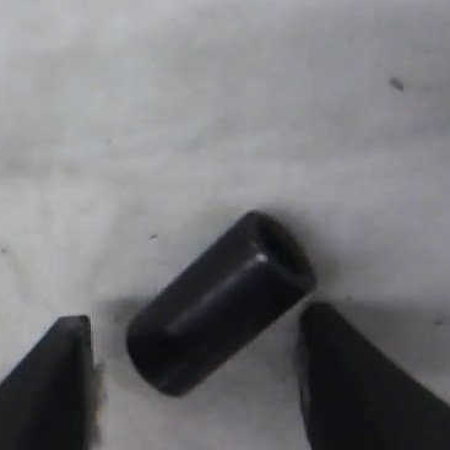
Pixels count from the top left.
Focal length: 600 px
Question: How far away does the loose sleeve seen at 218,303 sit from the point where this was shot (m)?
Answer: 0.104 m

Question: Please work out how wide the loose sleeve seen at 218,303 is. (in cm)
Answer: 1.7 cm

